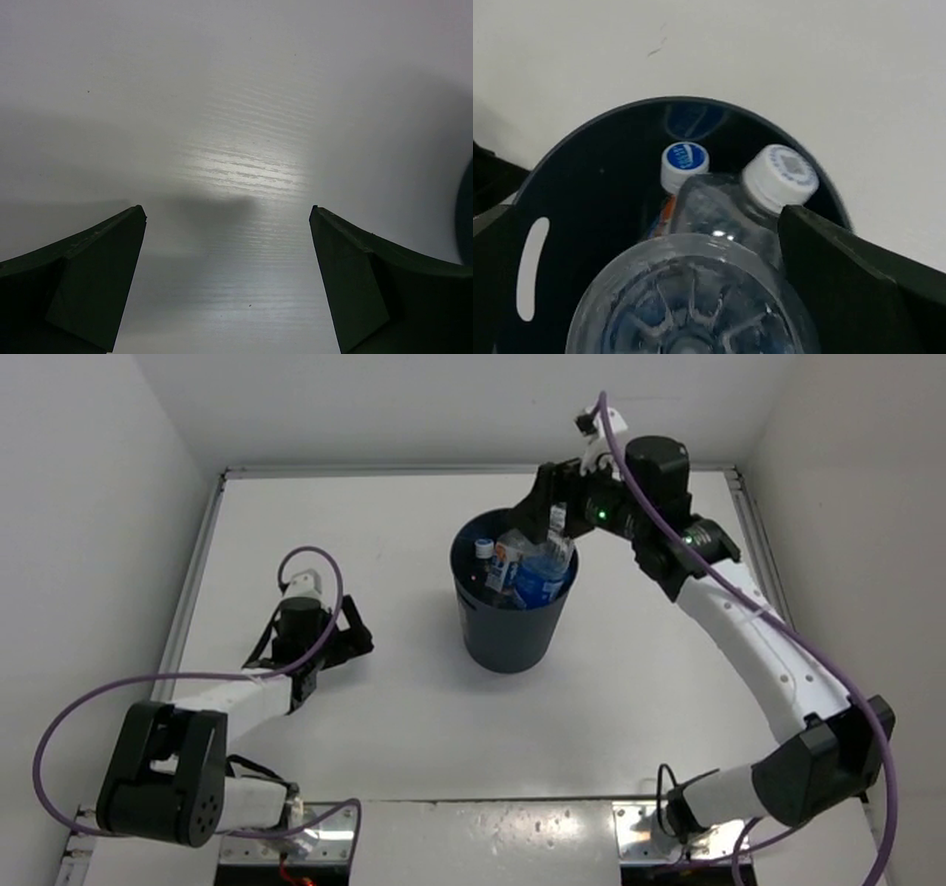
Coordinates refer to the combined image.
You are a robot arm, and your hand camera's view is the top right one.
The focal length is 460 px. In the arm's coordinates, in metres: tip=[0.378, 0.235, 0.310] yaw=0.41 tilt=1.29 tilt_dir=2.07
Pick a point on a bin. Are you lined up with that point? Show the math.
Bin: pixel (548, 202)
Where the gripper would land if lowered vertically: (686, 246)
Error right in the image: about -0.095 m
Error up in the image: about 0.043 m
Image right, in the arm's axes = (cos(yaw), sin(yaw)) = (cos(0.41), sin(0.41)) = (0.917, 0.399)
Image up, in the arm's axes = (-sin(yaw), cos(yaw)) = (-0.399, 0.917)
Move = error right * image right + error up * image up = -0.095 * (0.917, 0.399) + 0.043 * (-0.399, 0.917) = (-0.104, 0.002) m
New position = tip + move = (0.378, 0.235) + (-0.104, 0.002) = (0.274, 0.237) m
Length of the move = sqrt((-0.104)^2 + 0.002^2) = 0.104 m
Lined up (within 0.02 m)? 0.104 >= 0.02, so no
